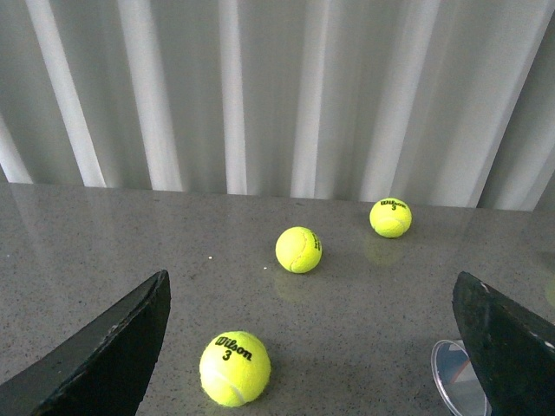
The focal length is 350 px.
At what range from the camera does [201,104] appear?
2.109 ft

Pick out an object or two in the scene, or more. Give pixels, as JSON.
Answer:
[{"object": "tennis can", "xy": [453, 381]}]

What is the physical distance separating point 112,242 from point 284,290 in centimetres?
29.0

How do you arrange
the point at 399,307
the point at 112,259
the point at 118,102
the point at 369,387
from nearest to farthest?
the point at 369,387, the point at 399,307, the point at 112,259, the point at 118,102

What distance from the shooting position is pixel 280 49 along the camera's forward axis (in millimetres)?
575

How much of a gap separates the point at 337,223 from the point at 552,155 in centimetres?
42.1

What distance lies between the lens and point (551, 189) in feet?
2.317

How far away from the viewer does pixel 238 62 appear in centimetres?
56.2

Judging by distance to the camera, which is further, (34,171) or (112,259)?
(34,171)

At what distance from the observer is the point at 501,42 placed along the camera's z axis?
550 millimetres

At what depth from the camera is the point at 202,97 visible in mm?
636

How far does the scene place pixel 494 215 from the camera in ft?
2.301

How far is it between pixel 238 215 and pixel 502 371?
578 millimetres

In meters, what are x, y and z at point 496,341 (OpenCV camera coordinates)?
(0.053, 0.031, 0.082)

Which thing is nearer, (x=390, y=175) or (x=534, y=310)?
(x=534, y=310)

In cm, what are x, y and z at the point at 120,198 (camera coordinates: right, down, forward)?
(-30.9, -3.0, 67.9)

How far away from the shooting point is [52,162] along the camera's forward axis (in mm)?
722

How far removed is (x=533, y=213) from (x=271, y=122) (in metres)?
0.576
